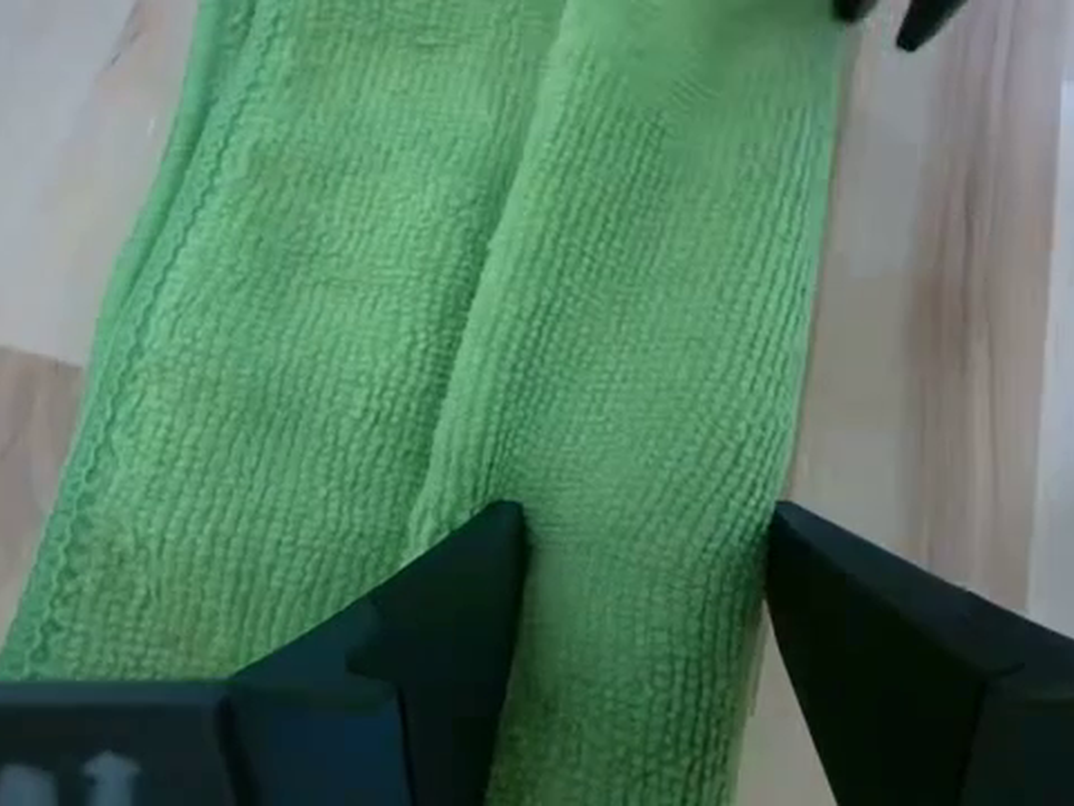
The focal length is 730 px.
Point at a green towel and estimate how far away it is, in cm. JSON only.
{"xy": [457, 305], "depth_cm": 11.4}
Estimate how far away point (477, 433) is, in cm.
10.6
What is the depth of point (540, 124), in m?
0.12
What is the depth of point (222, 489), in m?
0.10
